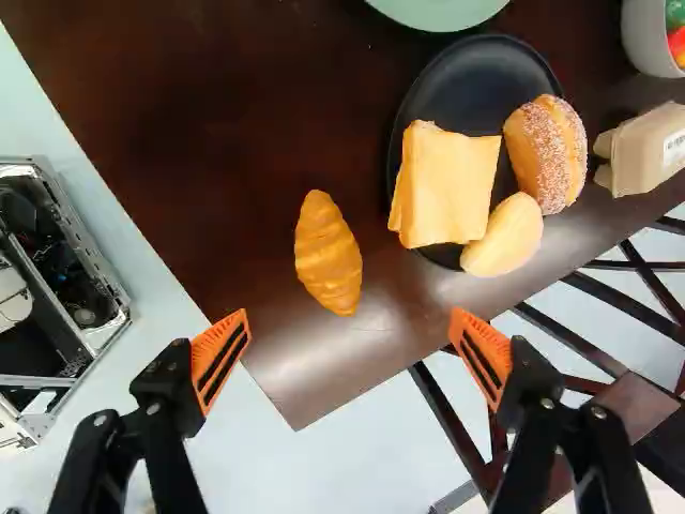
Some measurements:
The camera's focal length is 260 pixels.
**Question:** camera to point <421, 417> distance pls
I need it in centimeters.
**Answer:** 160.9 cm.

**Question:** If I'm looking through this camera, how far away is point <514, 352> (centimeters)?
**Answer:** 12.5 cm.

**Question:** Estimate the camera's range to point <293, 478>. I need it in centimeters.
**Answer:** 146.8 cm.

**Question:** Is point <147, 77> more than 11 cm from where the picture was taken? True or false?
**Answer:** True.

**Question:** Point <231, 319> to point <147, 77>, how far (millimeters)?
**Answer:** 205 mm.

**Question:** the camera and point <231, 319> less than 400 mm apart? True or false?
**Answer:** True.

